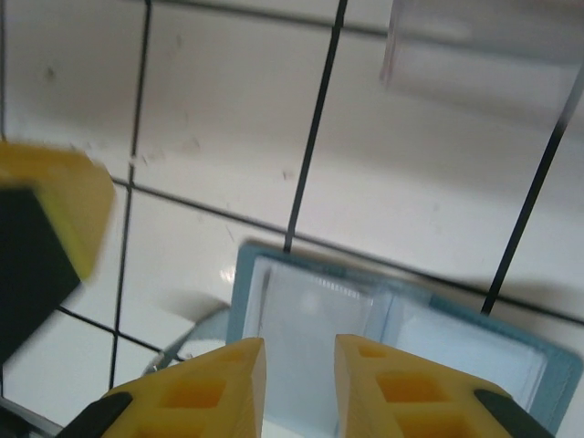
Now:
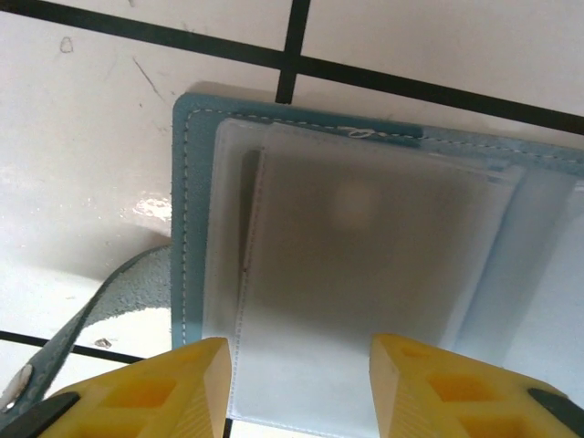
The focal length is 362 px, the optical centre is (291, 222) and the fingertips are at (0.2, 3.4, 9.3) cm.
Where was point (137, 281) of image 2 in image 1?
[211, 324]
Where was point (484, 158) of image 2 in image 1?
[377, 286]
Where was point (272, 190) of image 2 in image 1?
[276, 288]
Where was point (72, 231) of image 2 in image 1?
[185, 295]
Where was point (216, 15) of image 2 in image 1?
[261, 213]
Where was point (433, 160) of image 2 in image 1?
[349, 285]
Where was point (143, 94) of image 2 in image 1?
[227, 239]
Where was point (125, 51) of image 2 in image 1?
[223, 222]
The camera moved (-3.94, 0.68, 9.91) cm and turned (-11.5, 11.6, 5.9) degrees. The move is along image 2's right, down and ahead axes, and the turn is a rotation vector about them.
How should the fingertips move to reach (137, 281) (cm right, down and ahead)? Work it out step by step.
In image 1: (211, 324)
Lens distortion: small
Without the rotation = (211, 324) rotated by (11.5, -11.6, -5.9) degrees = (142, 264)
Parallax in y = 264 − 281 = -17 px
Pixels from centre = 264 − 222 = 42 px
Depth = (focal length × move down − pixels from centre × move ahead) ÷ parallax = (362 × 0.68 − 42 × 9.91) ÷ (-17) = (246.16 − 416.22) ÷ (-17) = -170.06 ÷ (-17) = 10.0 cm
Right of the camera = (x − centre x) × depth ÷ focal length = (137 − 291) × 10.0 ÷ 362 = -4.3 cm
Down from the camera = (y − centre y) × depth ÷ focal length = (281 − 222) × 10.0 ÷ 362 = 1.6 cm
Offset = (right, down, depth) − fingertips = (-4.3, 1.6, 10.0) − (0.2, 3.4, 9.3) = (-4.5, -1.8, 0.7) cm
Would the fingertips close on that exact spot? maybe
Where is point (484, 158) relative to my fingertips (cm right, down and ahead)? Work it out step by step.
In image 1: (377, 286)
Lens distortion: small
Without the rotation = (377, 286) rotated by (11.5, -11.6, -5.9) degrees = (304, 207)
Parallax in x = 304 − 484 = -180 px
Pixels from centre = 304 − 291 = 13 px
Depth = (focal length × move right − pixels from centre × move ahead) ÷ parallax = (362 × (-3.94) − 13 × 9.91) ÷ (-180) = (-1426.28 − 128.83) ÷ (-180) = -1555.11 ÷ (-180) = 8.6 cm
Right of the camera = (x − centre x) × depth ÷ focal length = (484 − 291) × 8.6 ÷ 362 = 4.6 cm
Down from the camera = (y − centre y) × depth ÷ focal length = (158 − 222) × 8.6 ÷ 362 = -1.5 cm
Offset = (right, down, depth) − fingertips = (4.6, -1.5, 8.6) − (0.2, 3.4, 9.3) = (4.4, -4.9, -0.7) cm
Would the fingertips close on that exact spot? no
